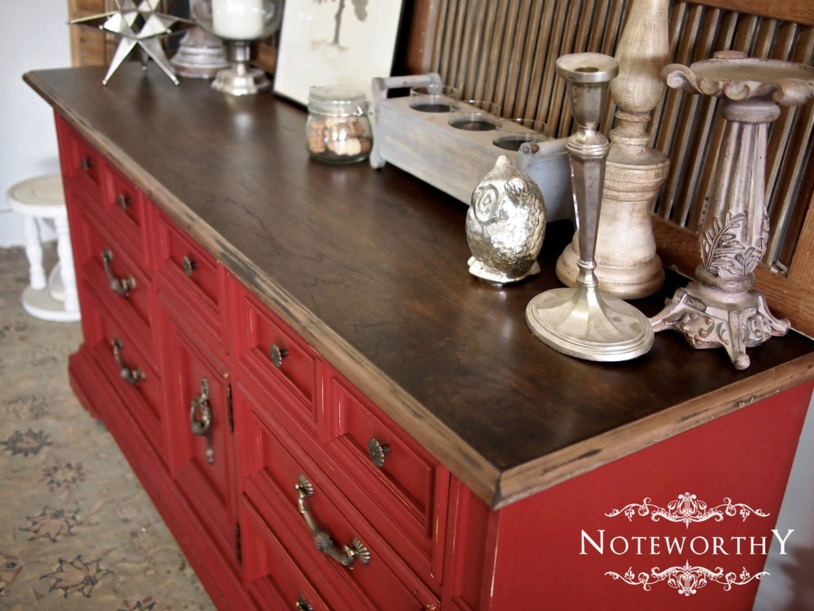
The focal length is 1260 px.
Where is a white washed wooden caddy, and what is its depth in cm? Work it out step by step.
Pixel: (458, 149)
Endpoints: (374, 118), (571, 191)
Size in the image = sqrt((571 - 374)^2 + (191 - 118)^2) = 210 px
Real size ≈ 24.6 cm
Distance from the camera = focal length * real size / size in the image = 1260 * 24.6 / 210 = 147.6 cm
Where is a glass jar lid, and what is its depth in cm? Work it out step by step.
Pixel: (337, 101)
Endpoints: (307, 98), (367, 104)
Size in the image = sqrt((367 - 307)^2 + (104 - 98)^2) = 60 px
Real size ≈ 7.6 cm
Distance from the camera = focal length * real size / size in the image = 1260 * 7.6 / 60 = 159.6 cm
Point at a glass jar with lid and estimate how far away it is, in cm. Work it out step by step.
Pixel: (338, 125)
Endpoints: (330, 84), (345, 162)
Size in the image = sqrt((345 - 330)^2 + (162 - 84)^2) = 79 px
Real size ≈ 10.1 cm
Distance from the camera = focal length * real size / size in the image = 1260 * 10.1 / 79 = 161.1 cm
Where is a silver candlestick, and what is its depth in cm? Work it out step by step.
Pixel: (584, 302)
Endpoints: (584, 53), (589, 358)
Size in the image = sqrt((589 - 584)^2 + (358 - 53)^2) = 305 px
Real size ≈ 28.8 cm
Distance from the camera = focal length * real size / size in the image = 1260 * 28.8 / 305 = 119.0 cm
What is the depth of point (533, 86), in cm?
150.7
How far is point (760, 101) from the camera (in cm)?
114.5
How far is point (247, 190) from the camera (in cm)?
151.8
